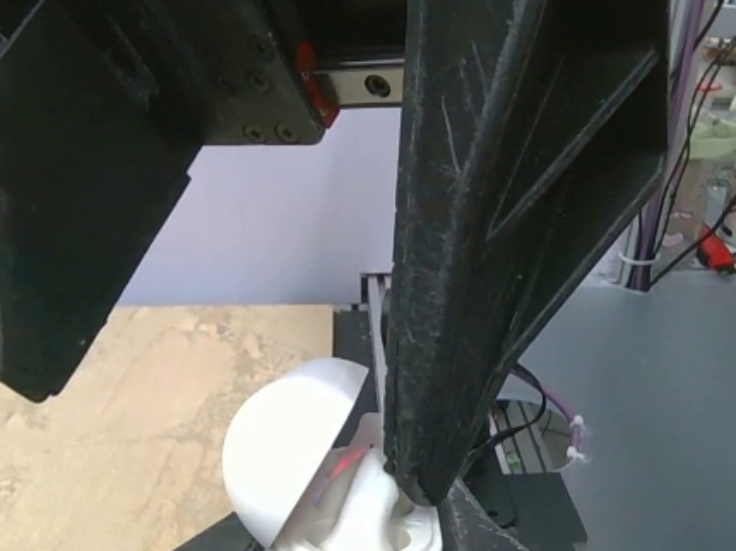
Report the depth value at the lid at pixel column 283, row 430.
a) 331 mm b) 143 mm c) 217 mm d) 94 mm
d) 94 mm
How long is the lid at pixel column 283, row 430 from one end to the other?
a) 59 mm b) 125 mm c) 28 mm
c) 28 mm
